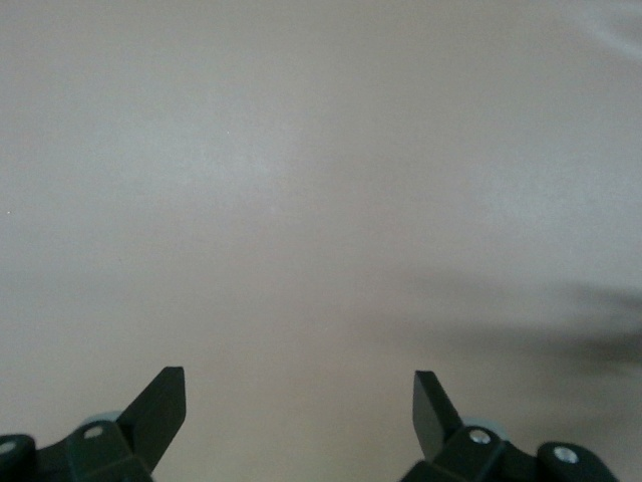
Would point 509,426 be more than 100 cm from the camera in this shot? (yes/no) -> No
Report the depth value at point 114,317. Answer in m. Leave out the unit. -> 0.635
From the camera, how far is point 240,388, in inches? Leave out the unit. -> 25.0
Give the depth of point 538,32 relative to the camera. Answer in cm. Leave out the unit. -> 58.2
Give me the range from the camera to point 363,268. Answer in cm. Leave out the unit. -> 61.7
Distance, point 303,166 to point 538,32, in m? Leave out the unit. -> 0.408
